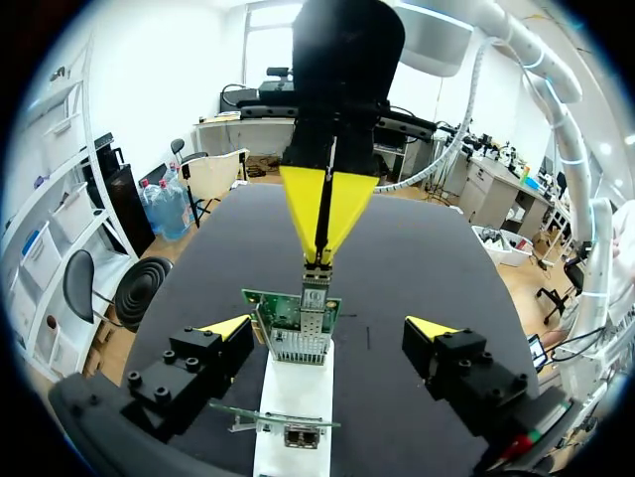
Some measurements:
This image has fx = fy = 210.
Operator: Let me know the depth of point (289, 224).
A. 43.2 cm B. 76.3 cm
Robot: A
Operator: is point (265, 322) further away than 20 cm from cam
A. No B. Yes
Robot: A
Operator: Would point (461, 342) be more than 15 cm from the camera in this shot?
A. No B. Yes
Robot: A
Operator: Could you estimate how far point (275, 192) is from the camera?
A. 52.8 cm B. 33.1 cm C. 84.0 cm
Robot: A
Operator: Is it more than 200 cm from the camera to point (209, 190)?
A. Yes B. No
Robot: B
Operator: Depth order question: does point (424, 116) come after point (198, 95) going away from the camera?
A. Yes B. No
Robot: A
